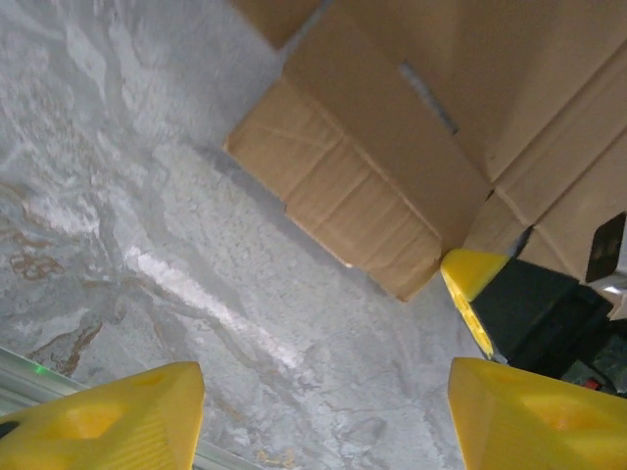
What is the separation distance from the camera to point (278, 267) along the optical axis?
0.245 m

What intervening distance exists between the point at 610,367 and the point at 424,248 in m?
0.109

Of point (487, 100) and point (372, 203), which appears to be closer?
point (372, 203)

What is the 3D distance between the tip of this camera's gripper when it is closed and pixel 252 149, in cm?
13.5

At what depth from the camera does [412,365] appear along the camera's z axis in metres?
0.305

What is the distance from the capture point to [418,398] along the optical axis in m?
0.319

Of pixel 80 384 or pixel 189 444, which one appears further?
pixel 80 384

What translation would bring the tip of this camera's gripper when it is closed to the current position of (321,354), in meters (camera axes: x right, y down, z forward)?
(0.001, 0.051, 0.185)

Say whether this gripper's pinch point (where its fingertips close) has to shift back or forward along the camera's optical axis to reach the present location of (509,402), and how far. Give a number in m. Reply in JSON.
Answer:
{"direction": "back", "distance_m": 0.026}

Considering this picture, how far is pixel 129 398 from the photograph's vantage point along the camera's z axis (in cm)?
7.2

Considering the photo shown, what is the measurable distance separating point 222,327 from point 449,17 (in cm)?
23.3

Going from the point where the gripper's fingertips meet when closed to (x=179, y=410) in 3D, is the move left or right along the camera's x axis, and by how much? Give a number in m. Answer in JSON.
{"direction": "left", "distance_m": 0.030}

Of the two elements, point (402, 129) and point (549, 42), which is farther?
point (549, 42)

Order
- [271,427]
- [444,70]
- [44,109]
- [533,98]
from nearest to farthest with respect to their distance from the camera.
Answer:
1. [44,109]
2. [444,70]
3. [533,98]
4. [271,427]

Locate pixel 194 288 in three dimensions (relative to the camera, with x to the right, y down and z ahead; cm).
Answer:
(-7.6, 3.2, 23.5)

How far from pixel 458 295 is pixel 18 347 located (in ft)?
0.851

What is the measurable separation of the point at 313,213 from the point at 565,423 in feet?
0.530

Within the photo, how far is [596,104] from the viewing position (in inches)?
10.52

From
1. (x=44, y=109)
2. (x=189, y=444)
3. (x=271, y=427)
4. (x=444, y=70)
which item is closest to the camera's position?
(x=189, y=444)

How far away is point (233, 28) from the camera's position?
7.61 inches

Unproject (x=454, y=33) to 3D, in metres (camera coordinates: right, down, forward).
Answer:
(0.080, -0.119, 0.224)

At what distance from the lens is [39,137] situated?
18.7 cm

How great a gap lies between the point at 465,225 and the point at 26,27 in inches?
10.10

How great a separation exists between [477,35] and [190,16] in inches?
6.46

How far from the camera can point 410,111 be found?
22.2 cm

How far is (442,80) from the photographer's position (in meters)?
0.232

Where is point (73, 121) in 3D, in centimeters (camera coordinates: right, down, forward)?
(-12.1, -5.6, 18.9)
